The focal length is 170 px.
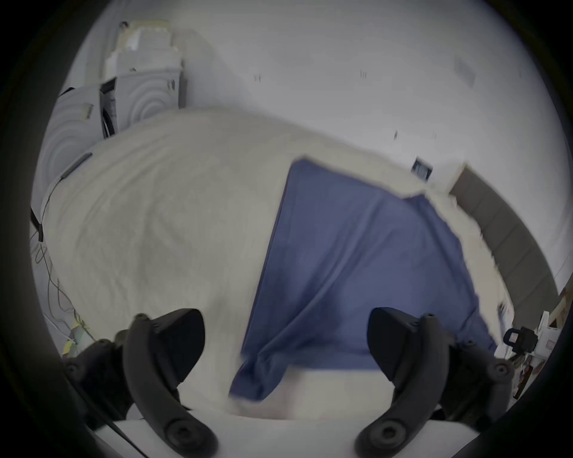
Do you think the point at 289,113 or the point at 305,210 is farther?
the point at 289,113

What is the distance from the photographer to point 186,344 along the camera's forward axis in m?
0.061

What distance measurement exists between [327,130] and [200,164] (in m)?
0.935

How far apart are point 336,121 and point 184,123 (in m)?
0.879

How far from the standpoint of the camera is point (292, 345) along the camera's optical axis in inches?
6.12

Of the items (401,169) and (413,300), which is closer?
(413,300)

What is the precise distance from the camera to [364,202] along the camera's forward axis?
1.277 ft

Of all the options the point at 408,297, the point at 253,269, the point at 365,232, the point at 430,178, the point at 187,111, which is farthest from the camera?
the point at 430,178

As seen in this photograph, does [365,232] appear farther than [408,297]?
Yes

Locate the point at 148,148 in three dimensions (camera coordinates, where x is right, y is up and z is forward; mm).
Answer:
(-413, 243, 355)

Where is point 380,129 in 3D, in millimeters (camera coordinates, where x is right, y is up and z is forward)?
(604, 650, 864)

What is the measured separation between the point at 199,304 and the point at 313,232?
0.646 feet

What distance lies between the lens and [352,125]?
0.907 meters

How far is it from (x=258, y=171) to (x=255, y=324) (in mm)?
307

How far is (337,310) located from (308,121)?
3.683 ft

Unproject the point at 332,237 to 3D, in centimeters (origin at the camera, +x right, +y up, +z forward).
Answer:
(7.6, -1.4, 27.8)

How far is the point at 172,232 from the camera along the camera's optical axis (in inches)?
8.18

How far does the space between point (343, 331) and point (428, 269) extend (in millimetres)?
274

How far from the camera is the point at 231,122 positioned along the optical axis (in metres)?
0.633

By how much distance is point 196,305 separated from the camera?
156mm

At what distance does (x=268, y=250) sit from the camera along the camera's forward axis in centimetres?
22.9

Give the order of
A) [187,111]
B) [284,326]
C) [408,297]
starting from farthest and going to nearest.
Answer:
[187,111] → [408,297] → [284,326]

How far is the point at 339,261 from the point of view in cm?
24.8
